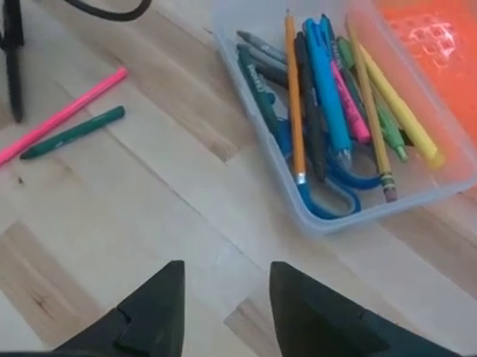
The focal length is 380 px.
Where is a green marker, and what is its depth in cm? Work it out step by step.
Pixel: (73, 133)
Endpoints: (21, 157), (124, 110)
Apparent size = √((124 − 21)² + (157 − 110)²) = 113 px
Real size ≈ 8.7 cm
Distance = focal length × real size / apparent size = 380 × 8.7 / 113 = 29.3 cm
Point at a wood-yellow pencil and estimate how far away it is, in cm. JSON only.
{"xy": [295, 93], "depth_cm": 29.7}
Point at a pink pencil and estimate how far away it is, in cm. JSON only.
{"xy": [42, 129], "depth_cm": 29.8}
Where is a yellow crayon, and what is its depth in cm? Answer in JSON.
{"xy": [395, 97], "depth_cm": 29.2}
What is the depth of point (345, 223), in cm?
23.7
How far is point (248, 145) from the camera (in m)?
0.299
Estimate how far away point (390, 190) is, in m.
0.249
